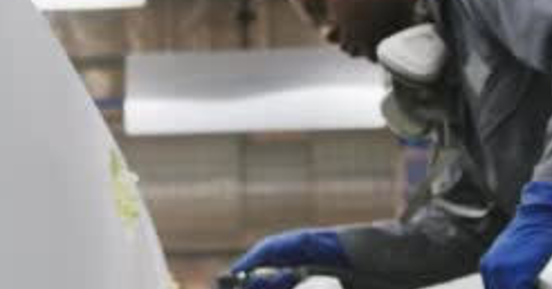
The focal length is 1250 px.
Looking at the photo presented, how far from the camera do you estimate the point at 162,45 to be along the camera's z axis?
4798mm

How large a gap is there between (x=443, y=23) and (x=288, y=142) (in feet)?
12.9

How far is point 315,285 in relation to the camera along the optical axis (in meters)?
2.18

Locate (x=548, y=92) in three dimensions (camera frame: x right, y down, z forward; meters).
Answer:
(0.30, -0.06, 1.40)

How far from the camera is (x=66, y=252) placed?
715mm

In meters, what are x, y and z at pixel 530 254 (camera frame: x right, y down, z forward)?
(0.23, 0.10, 1.14)

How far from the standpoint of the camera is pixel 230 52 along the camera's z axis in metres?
4.26

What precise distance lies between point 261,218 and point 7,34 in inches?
190

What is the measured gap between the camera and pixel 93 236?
2.67 feet

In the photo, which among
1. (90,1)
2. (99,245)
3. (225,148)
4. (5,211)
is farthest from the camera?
(225,148)

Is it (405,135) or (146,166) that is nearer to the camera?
(405,135)

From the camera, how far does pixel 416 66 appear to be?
146 centimetres

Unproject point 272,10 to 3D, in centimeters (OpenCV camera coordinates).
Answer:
(-1, -50, 473)

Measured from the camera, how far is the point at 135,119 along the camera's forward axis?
407 centimetres

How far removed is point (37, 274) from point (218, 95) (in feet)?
11.3

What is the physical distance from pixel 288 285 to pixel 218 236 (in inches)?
151

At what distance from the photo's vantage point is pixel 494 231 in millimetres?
1655

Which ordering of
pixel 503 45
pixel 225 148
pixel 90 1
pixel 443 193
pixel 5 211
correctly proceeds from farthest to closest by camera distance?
pixel 225 148
pixel 90 1
pixel 443 193
pixel 503 45
pixel 5 211

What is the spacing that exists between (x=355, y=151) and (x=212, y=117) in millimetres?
1410

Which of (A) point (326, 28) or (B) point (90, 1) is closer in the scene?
(A) point (326, 28)

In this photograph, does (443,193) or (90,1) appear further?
(90,1)

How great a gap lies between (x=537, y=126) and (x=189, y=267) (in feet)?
14.8

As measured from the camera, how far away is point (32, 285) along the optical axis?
0.62 m
